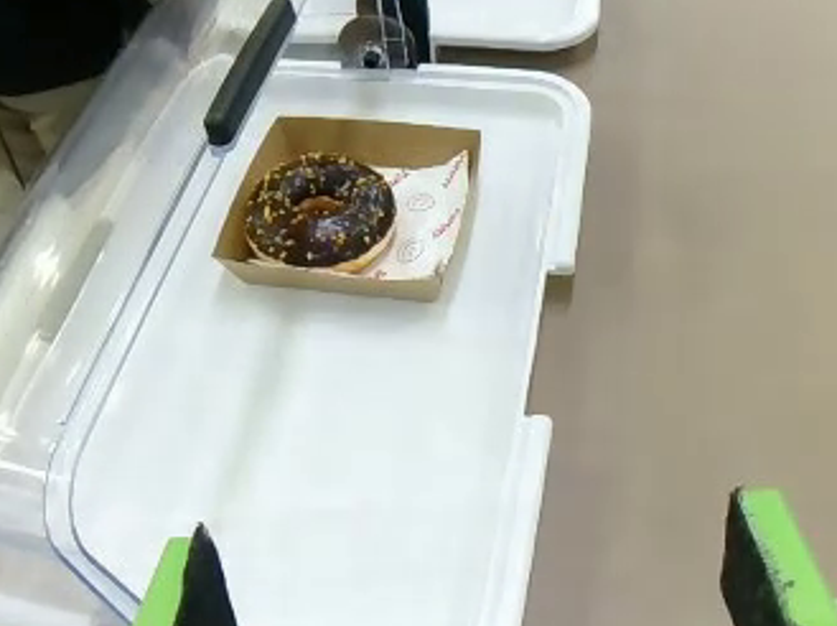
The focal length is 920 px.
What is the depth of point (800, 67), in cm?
66.0
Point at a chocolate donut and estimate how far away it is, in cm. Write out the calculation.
Location: (321, 212)
Edge pixels: (247, 202), (394, 220)
Size in the image = sqrt((394 - 247)**2 + (220 - 202)**2) = 148 px
Real size ~ 9.2 cm
Distance = focal length * real size / size in the image = 920 * 9.2 / 148 = 57.2 cm
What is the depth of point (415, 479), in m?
0.464
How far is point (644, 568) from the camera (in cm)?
42.3
